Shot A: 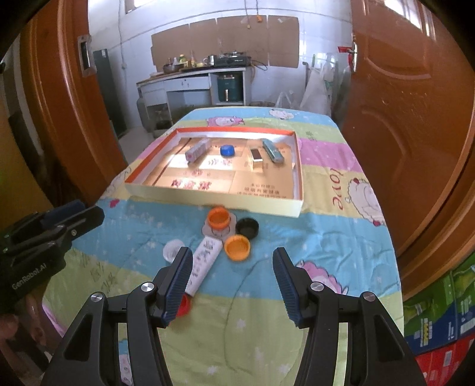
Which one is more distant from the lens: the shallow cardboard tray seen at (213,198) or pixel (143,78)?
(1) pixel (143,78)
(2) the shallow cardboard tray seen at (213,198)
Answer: (1) pixel (143,78)
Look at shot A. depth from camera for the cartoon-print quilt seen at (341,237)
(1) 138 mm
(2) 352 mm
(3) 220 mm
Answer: (3) 220 mm
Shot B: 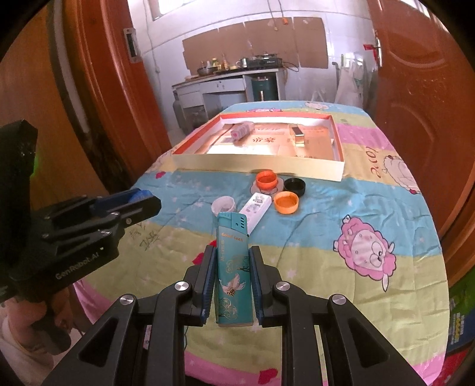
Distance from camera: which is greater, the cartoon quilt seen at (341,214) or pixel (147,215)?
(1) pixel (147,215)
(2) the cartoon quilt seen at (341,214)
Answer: (2) the cartoon quilt seen at (341,214)
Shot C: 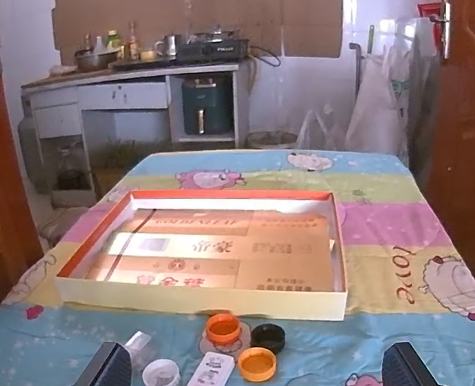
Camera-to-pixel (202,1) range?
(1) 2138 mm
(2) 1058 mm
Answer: (1) 2138 mm
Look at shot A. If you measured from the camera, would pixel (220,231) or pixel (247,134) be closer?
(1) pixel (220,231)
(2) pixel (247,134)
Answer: (1) pixel (220,231)
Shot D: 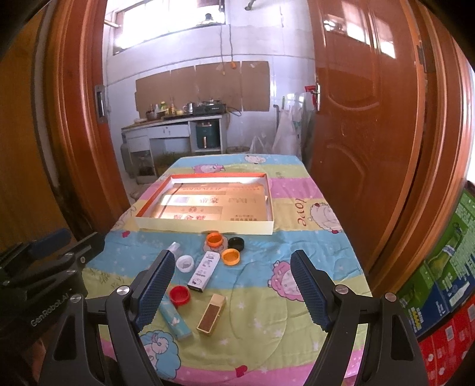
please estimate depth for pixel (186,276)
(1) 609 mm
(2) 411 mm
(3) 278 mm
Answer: (3) 278 mm
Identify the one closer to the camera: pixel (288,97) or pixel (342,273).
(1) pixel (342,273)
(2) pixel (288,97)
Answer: (1) pixel (342,273)
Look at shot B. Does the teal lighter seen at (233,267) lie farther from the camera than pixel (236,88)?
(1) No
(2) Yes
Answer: (1) No
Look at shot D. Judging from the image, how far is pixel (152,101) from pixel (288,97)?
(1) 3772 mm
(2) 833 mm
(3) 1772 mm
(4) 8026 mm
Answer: (3) 1772 mm
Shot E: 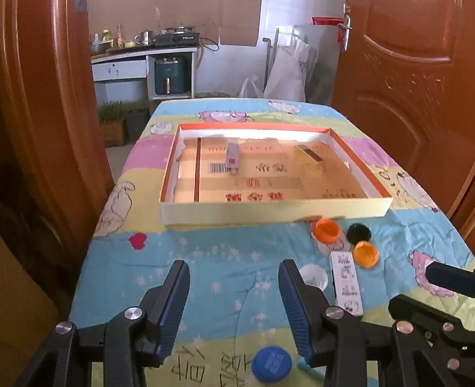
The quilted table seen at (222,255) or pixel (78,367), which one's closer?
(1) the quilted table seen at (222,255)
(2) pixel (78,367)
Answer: (2) pixel (78,367)
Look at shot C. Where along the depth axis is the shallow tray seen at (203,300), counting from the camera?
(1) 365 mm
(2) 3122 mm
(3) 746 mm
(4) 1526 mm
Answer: (1) 365 mm
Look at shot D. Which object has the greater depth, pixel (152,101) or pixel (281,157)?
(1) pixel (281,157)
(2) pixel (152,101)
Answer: (2) pixel (152,101)
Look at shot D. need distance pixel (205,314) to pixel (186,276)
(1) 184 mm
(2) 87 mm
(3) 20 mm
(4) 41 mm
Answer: (2) 87 mm
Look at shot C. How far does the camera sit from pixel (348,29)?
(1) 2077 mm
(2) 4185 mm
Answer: (1) 2077 mm
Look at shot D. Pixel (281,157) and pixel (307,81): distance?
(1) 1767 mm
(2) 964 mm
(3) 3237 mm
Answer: (1) 1767 mm
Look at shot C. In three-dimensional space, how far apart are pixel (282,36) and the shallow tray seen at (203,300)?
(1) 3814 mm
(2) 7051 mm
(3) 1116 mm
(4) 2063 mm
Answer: (4) 2063 mm
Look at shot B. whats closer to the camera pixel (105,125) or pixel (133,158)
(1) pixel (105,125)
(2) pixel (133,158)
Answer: (1) pixel (105,125)
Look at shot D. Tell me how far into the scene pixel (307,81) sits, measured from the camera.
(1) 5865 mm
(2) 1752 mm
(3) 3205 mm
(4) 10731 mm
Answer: (2) 1752 mm
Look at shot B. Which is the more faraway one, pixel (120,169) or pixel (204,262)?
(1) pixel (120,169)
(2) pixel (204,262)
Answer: (1) pixel (120,169)
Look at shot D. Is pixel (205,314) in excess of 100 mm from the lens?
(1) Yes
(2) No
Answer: (1) Yes
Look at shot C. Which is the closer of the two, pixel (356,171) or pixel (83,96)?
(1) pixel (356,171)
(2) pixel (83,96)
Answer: (1) pixel (356,171)
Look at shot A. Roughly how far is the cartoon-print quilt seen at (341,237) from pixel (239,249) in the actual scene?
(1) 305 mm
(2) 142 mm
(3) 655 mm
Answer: (2) 142 mm
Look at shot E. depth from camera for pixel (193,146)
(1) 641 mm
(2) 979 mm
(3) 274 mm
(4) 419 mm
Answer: (4) 419 mm
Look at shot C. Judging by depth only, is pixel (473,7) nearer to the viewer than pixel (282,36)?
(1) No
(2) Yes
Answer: (2) Yes
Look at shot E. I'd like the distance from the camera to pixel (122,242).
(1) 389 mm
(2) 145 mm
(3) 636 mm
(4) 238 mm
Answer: (4) 238 mm
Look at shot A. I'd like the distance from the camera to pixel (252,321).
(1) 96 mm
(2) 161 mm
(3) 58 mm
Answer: (2) 161 mm
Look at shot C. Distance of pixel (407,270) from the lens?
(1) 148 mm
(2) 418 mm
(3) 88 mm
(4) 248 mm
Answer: (2) 418 mm
